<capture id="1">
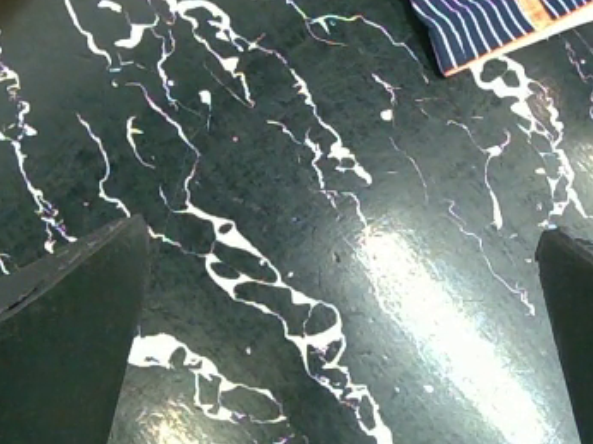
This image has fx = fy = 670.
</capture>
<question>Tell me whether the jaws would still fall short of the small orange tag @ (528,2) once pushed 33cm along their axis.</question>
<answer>No</answer>
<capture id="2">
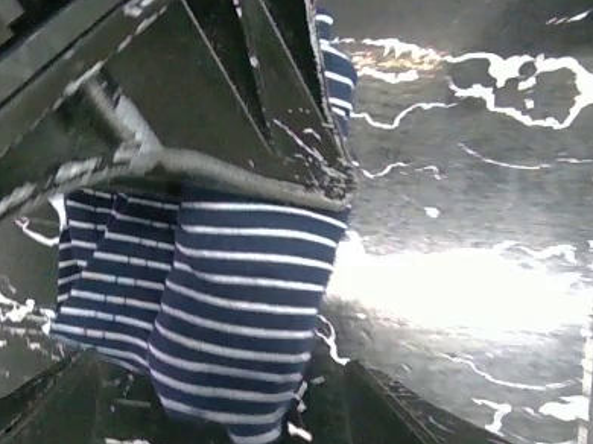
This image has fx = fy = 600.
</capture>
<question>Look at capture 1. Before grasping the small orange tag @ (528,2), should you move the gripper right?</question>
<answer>Yes</answer>
